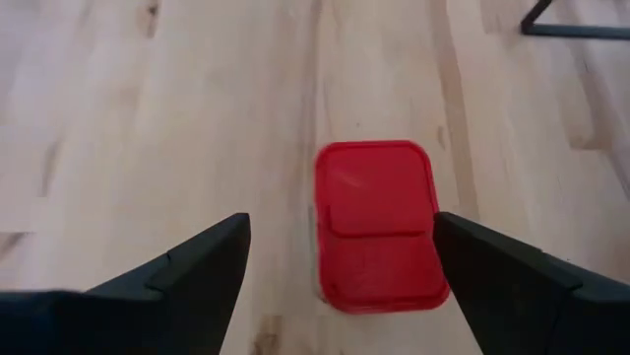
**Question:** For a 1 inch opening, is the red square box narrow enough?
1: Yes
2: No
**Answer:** 2

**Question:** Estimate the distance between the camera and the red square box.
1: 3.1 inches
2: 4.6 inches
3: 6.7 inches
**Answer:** 2

